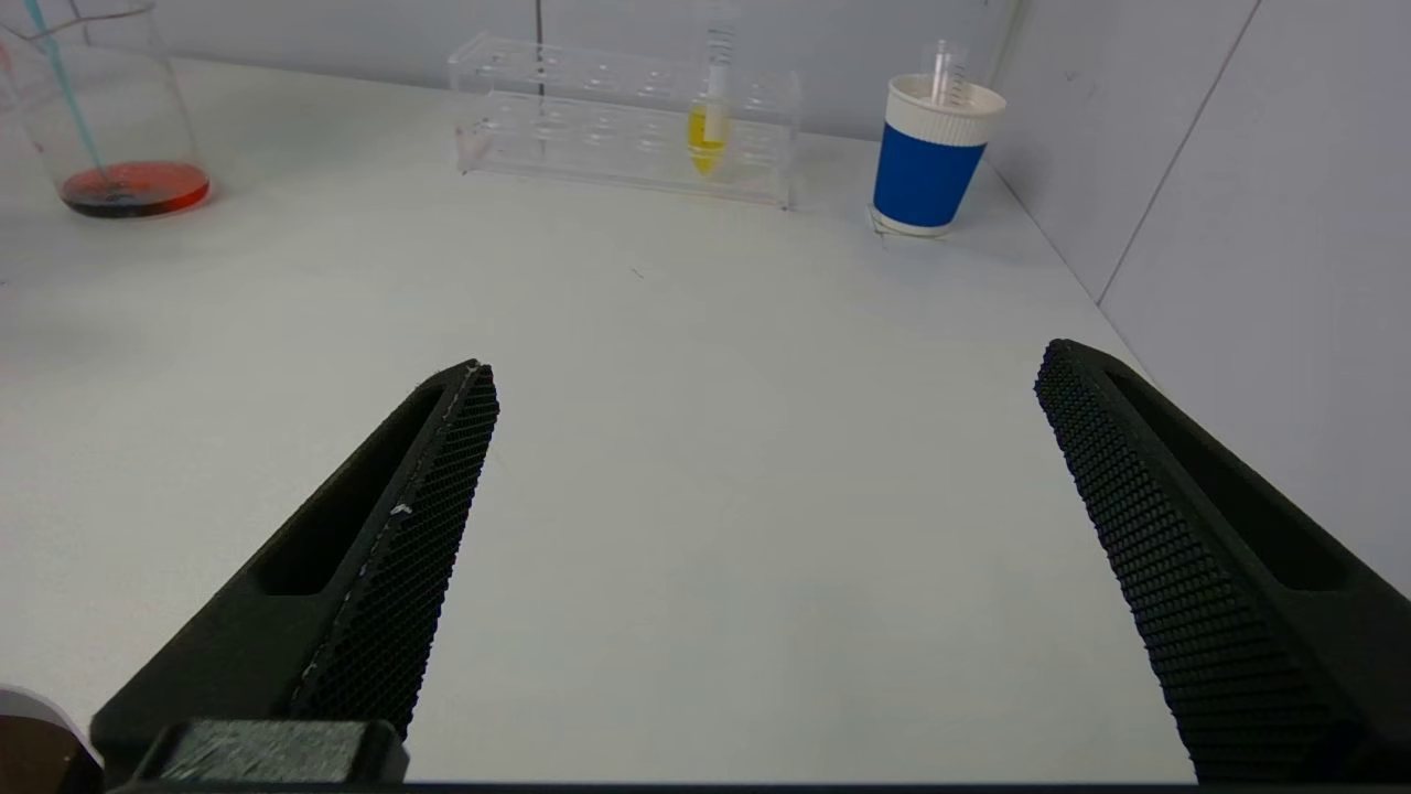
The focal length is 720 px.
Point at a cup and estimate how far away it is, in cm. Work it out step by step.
Pixel: (933, 133)
Edges: (926, 236), (945, 104)
Apparent size = sqrt((945 - 926)^2 + (236 - 104)^2) = 133 px
True size: about 9.0 cm
Distance from the camera = focal length * true size / apparent size = 720 * 9.0 / 133 = 48.7 cm
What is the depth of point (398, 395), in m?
0.32
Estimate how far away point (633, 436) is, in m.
0.32
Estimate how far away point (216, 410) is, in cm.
29.7
